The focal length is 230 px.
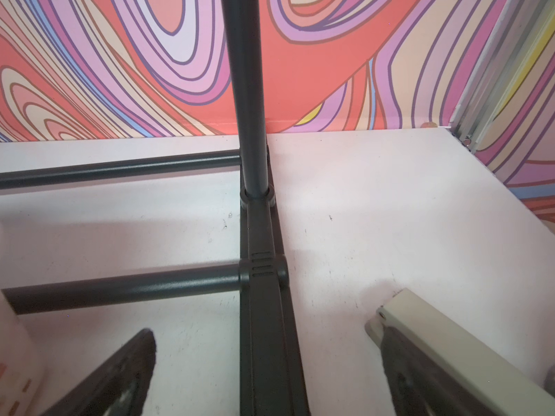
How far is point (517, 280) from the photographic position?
0.20 meters

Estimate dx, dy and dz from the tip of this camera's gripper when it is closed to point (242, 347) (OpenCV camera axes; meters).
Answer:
(-0.019, 0.030, 0.049)

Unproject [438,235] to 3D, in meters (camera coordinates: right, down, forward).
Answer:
(0.155, 0.025, 0.230)

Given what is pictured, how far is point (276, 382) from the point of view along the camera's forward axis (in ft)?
0.40

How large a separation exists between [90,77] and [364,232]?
1.585ft

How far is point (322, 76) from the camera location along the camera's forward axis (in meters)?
0.37

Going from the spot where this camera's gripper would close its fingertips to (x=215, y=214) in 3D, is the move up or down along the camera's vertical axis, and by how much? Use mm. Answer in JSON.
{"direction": "up", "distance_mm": 44}

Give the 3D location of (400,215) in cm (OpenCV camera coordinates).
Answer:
(12.9, 0.7, 25.1)

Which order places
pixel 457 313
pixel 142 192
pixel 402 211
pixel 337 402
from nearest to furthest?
pixel 337 402 < pixel 457 313 < pixel 402 211 < pixel 142 192

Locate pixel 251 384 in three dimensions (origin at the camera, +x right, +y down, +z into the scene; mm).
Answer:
(-14, 89, 125)

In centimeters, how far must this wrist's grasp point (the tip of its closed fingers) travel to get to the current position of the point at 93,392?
5.8

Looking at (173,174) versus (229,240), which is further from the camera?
(173,174)

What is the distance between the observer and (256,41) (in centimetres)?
14.4

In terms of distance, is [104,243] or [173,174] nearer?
[104,243]

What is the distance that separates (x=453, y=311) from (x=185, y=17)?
0.45 metres

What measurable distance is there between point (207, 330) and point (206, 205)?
135mm

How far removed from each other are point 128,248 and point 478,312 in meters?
0.31

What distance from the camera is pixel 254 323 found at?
14.2 centimetres

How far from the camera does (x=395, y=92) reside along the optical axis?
38.0 cm

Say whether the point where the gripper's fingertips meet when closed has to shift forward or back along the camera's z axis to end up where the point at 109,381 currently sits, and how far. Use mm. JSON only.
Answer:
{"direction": "back", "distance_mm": 28}

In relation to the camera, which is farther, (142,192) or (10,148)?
(10,148)

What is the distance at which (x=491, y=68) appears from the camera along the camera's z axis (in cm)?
33.8

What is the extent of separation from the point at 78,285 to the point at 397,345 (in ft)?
0.67

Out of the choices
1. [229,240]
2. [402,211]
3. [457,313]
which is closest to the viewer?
[457,313]

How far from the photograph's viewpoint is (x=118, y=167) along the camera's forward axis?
0.896 ft

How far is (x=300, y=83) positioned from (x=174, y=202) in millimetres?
262

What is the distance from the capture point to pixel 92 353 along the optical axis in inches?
6.51
